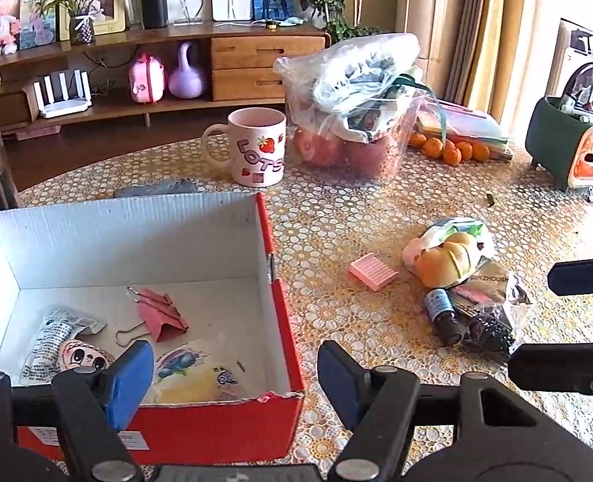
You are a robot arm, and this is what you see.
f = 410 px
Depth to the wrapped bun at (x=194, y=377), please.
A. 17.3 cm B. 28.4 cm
B. 28.4 cm
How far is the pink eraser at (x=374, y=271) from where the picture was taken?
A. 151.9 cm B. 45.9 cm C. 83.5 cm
B. 45.9 cm
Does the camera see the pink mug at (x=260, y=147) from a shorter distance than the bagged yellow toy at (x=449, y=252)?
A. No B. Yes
A. No
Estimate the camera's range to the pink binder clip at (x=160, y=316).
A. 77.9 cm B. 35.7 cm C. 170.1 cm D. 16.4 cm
B. 35.7 cm
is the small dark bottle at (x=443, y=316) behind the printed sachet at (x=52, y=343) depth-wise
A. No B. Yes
B. Yes
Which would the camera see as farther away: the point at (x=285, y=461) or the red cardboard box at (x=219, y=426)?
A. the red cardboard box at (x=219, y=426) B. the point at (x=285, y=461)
B. the point at (x=285, y=461)
